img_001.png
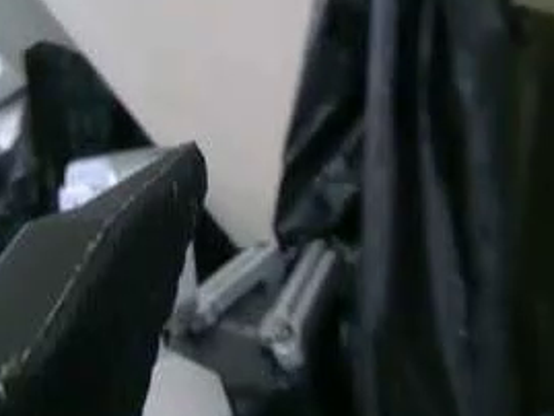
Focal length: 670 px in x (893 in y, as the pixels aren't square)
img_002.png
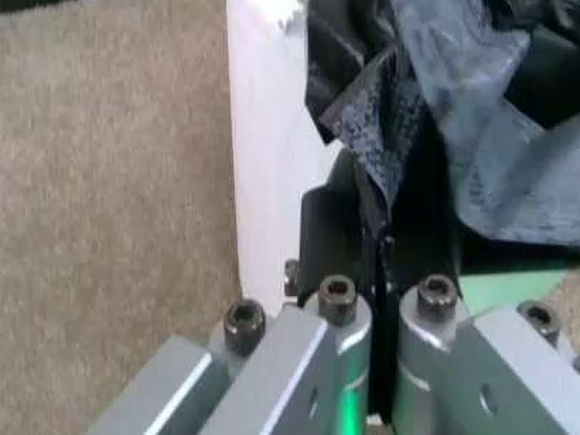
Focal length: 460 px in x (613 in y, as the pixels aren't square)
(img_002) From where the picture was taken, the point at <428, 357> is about 89 mm away.
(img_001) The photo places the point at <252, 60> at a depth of 780 mm.
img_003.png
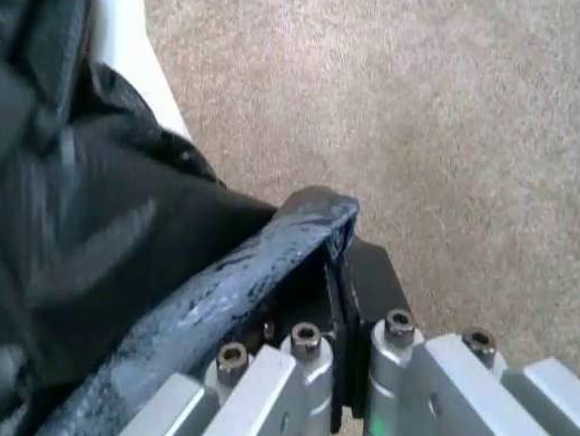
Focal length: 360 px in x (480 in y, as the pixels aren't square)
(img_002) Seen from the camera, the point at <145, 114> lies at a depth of 478 mm.
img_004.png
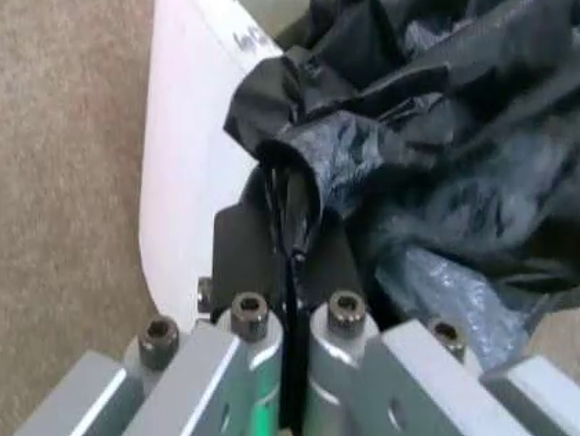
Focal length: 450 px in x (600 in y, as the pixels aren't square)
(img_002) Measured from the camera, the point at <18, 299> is 378 mm away.
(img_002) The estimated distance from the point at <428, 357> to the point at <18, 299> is 377 mm.
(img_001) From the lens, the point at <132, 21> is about 812 mm away.
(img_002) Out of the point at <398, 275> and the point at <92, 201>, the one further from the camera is the point at <92, 201>.
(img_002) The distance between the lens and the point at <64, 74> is 488 mm.
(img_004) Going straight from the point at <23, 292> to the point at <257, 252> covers 310 mm.
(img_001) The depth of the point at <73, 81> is 985 mm.
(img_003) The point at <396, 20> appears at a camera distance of 405 mm.
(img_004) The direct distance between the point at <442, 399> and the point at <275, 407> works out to 38 mm.
